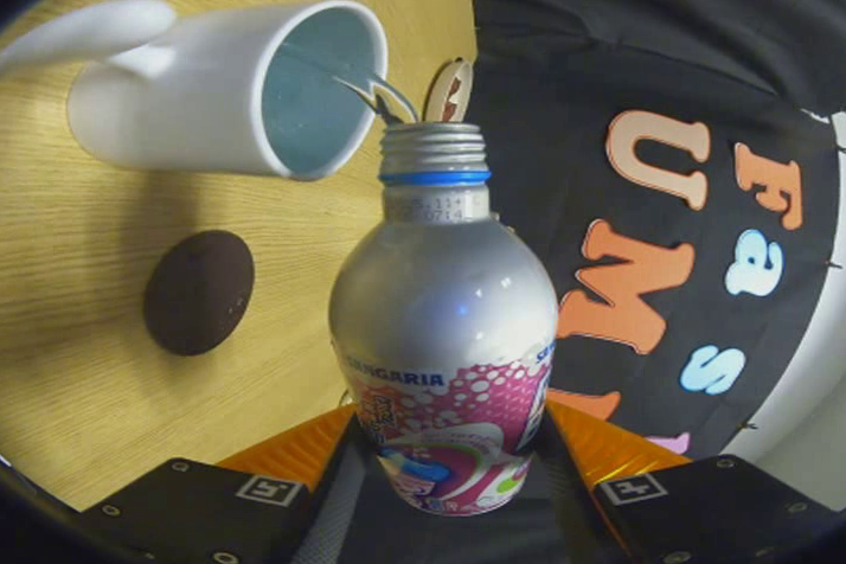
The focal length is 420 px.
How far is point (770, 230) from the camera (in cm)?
84.9
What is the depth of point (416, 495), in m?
0.117
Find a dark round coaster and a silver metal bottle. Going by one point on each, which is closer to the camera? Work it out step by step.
Dark round coaster: pixel (209, 255), depth ≈ 26.2 cm
Silver metal bottle: pixel (446, 308), depth ≈ 8.3 cm
Comparison: 8.3 < 26.2
Closer to the camera: silver metal bottle
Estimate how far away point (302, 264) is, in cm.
45.0
